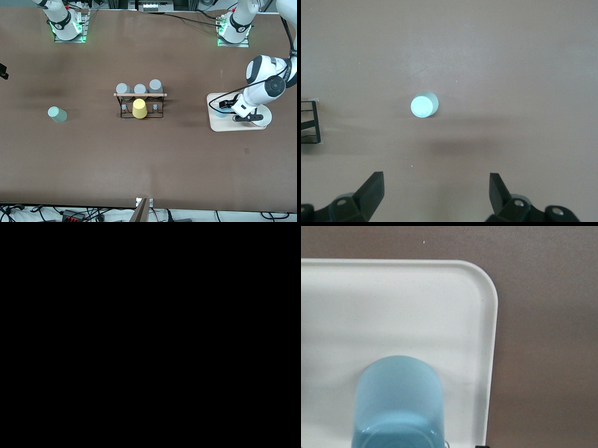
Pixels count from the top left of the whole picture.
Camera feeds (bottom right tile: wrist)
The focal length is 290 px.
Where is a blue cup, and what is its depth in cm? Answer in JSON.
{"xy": [398, 423], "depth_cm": 16.2}
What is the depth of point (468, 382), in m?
0.246
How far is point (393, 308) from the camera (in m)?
0.228
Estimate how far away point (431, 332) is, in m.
0.234
